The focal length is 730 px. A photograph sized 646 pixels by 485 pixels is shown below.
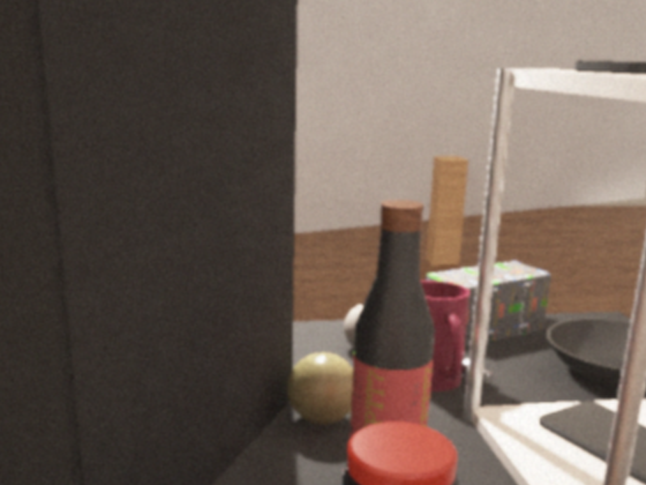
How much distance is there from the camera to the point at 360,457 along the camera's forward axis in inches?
14.99

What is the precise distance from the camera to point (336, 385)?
0.65 meters

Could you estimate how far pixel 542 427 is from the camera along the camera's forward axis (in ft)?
2.15

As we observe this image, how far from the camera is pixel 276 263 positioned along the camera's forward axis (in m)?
0.65

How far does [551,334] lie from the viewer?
831 mm

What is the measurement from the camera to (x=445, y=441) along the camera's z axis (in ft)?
1.31

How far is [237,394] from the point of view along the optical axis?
603 mm

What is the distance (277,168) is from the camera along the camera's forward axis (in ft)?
2.08

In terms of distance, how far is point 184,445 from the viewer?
0.53m
